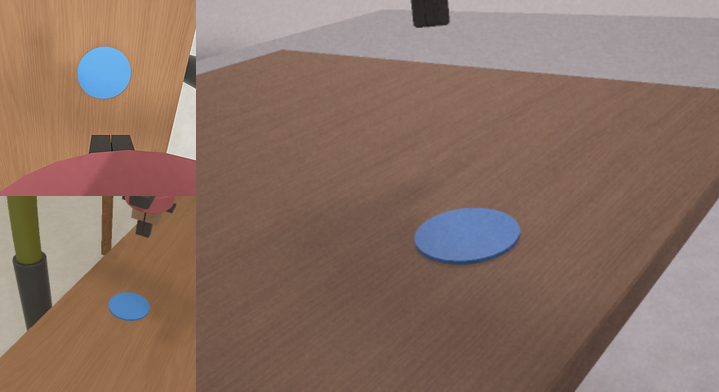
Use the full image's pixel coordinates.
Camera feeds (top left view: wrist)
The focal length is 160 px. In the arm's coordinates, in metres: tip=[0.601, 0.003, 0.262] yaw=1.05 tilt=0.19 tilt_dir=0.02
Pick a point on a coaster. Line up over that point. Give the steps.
Coaster: pixel (104, 72)
Where the gripper would land: (96, 73)
Gap right in the image ≈ 0.013 m
Gap up in the image ≈ 0.002 m
Image right, in the arm's axes = (cos(yaw), sin(yaw)) = (cos(1.05), sin(1.05)) = (0.498, 0.867)
Image up, in the arm's axes = (-sin(yaw), cos(yaw)) = (-0.867, 0.498)
Move = gap right * image right + gap up * image up = 0.013 * (0.498, 0.867) + 0.002 * (-0.867, 0.498) = (0.005, 0.012) m
Goal = tip + move = (0.601, 0.003) + (0.005, 0.012) = (0.606, 0.015) m
Distance to move = sqrt(0.005^2 + 0.012^2) = 0.013 m
Lined up already (within 0.02 m)? 0.013 < 0.02, so yes
